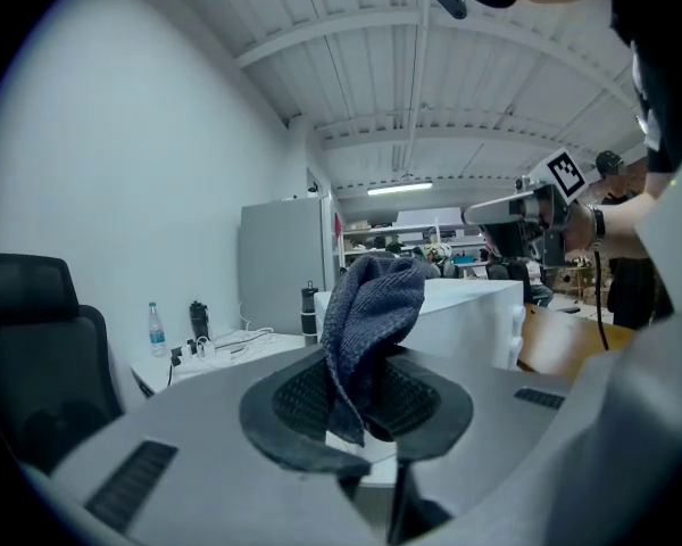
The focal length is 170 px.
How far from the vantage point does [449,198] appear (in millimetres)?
3178

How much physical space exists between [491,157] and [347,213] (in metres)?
3.184

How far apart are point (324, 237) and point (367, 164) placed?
99.88 inches

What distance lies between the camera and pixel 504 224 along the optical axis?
18.0cm

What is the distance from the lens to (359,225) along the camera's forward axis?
3344mm

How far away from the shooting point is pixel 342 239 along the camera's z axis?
137.26 inches

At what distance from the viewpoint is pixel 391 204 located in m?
3.529

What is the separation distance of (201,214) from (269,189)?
73.0 centimetres

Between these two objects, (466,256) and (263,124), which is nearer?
(263,124)

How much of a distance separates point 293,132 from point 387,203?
2553 mm

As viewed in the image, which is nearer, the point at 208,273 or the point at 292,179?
the point at 208,273

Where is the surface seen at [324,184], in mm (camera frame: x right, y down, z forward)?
(-225, -1157, 2089)

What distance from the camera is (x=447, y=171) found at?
272.1 centimetres

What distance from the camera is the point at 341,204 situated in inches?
149.87

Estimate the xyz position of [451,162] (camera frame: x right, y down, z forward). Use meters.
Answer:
(2.004, -1.998, 2.404)

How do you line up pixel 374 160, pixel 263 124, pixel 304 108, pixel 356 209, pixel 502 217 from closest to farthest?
pixel 502 217 < pixel 263 124 < pixel 304 108 < pixel 374 160 < pixel 356 209

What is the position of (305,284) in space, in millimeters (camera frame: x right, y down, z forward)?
(-190, 64, 903)

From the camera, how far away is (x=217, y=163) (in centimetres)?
79.9

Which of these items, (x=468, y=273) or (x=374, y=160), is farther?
(x=468, y=273)

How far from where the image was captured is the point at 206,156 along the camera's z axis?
713 mm

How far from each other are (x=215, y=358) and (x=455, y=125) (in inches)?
125.78

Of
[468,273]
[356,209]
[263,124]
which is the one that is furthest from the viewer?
[356,209]

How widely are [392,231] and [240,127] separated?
303.0 cm
